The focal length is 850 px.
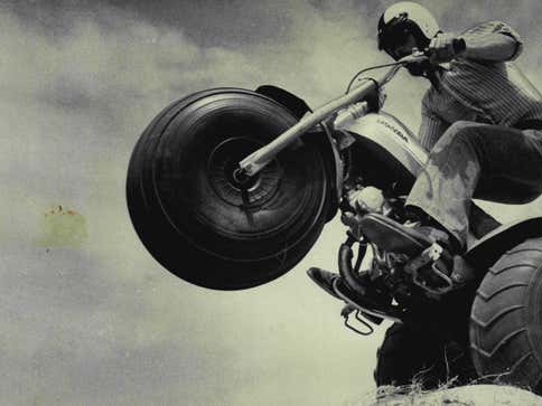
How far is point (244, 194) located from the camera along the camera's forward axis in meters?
5.46

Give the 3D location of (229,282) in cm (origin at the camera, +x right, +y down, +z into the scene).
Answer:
(-27, 51, 550)

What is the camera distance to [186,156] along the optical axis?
5330 millimetres

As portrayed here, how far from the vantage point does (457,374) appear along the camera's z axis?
6.39 meters

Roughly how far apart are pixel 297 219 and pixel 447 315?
1.22 m

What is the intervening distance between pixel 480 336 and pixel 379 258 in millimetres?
836

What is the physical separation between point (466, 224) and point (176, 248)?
1.94 metres

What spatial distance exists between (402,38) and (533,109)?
107 cm

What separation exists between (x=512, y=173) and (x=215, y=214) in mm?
2128

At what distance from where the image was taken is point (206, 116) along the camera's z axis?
5.43 metres

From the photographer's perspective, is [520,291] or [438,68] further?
[438,68]

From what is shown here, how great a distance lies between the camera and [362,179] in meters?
5.93

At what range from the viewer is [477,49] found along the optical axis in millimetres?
5902

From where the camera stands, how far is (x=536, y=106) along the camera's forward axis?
20.0ft

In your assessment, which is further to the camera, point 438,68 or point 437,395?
point 438,68

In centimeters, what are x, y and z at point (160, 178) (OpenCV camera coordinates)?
(-68, -15, 530)

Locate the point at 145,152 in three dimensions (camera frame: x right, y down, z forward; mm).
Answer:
(-801, -320, 5423)

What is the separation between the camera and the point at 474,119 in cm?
626

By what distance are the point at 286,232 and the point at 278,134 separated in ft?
2.11

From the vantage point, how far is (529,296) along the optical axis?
5.33 metres
